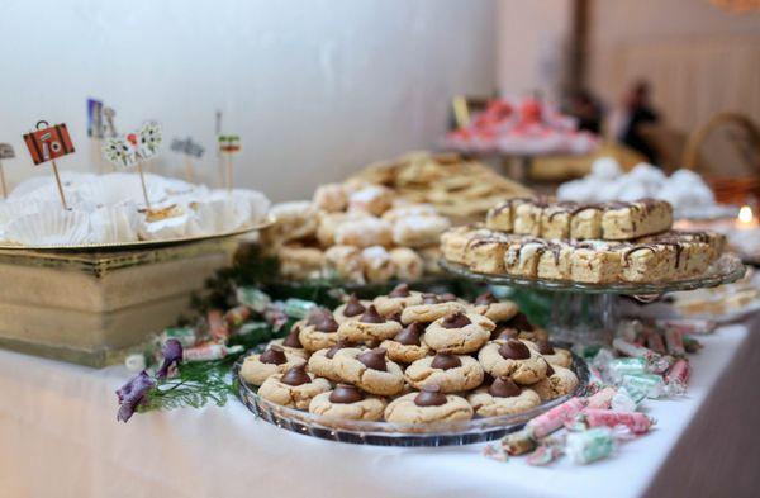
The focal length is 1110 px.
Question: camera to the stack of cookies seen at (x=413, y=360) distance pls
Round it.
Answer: 87 cm

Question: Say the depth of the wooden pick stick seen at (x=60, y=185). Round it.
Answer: 98 cm

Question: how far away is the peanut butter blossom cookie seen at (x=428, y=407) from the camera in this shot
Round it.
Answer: 81 cm

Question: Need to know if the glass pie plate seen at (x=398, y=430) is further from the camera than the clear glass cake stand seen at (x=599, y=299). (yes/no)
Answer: no

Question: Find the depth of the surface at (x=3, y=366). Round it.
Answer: 103 cm

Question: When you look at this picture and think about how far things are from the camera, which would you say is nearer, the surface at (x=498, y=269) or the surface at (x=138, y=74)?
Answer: the surface at (x=498, y=269)

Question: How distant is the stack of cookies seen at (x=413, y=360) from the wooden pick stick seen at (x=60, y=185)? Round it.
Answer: 35 cm

